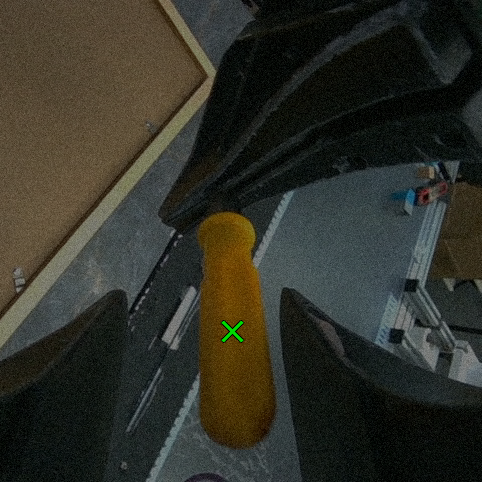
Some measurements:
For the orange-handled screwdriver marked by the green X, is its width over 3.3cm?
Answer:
no
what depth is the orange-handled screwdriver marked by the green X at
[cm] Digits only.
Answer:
10.4
